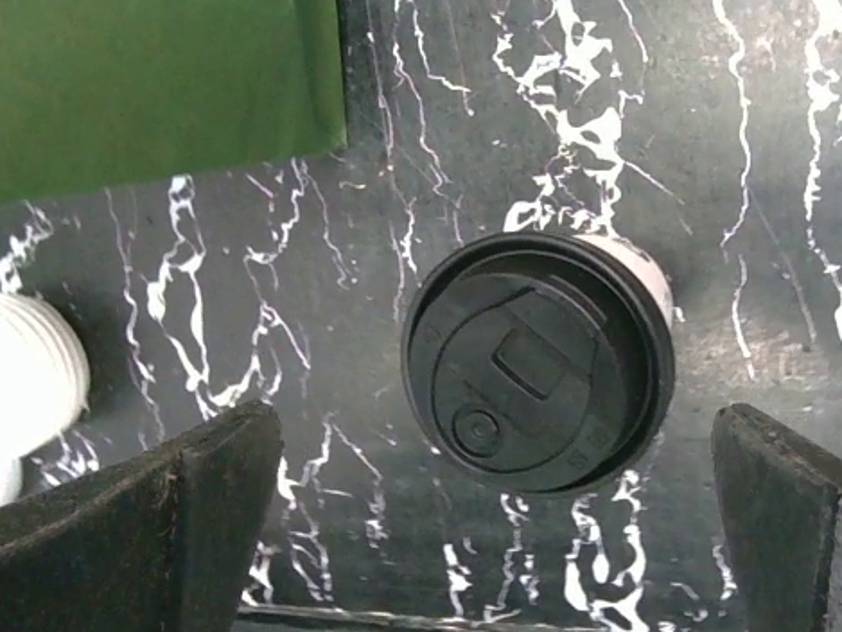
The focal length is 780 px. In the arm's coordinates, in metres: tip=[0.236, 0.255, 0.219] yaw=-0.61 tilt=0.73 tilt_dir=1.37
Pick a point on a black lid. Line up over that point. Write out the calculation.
Black lid: at (537, 338)
Spot straight below the gripper: (595, 334)
Gap right in the image ≈ -0.018 m
Gap up in the image ≈ -0.003 m
Image right, in the arm's axes = (cos(yaw), sin(yaw)) = (cos(-0.61), sin(-0.61)) = (0.820, -0.573)
Image up, in the arm's axes = (-sin(yaw), cos(yaw)) = (0.573, 0.820)
Move = gap right × image right + gap up × image up = -0.018 × (0.820, -0.573) + (-0.003) × (0.573, 0.820) = (-0.016, 0.008) m
Target = tip + move = (0.236, 0.255) + (-0.016, 0.008) = (0.220, 0.263) m
Distance to move = √((-0.016)² + 0.008²) = 0.018 m
Lined up before the move (within 0.02 m)? 0.018 < 0.02, so yes
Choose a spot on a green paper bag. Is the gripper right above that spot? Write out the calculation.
Green paper bag: at (40, 43)
Spot straight below the gripper: (595, 334)
Gap right in the image ≈ -0.139 m
Gap up in the image ≈ 0.081 m
Image right, in the arm's axes = (cos(yaw), sin(yaw)) = (cos(-0.61), sin(-0.61)) = (0.820, -0.573)
Image up, in the arm's axes = (-sin(yaw), cos(yaw)) = (0.573, 0.820)
Move = gap right × image right + gap up × image up = -0.139 × (0.820, -0.573) + 0.081 × (0.573, 0.820) = (-0.068, 0.146) m
Target = tip + move = (0.236, 0.255) + (-0.068, 0.146) = (0.168, 0.401) m
Distance to move = √((-0.068)² + 0.146²) = 0.161 m
Lined up (within 0.02 m)? 0.161 ≥ 0.02, so no
